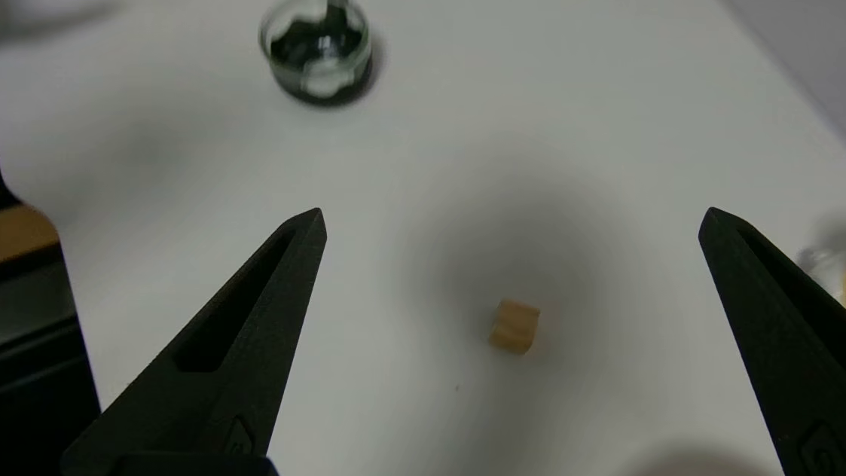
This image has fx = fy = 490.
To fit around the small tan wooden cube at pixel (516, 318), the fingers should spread 1.0 in.
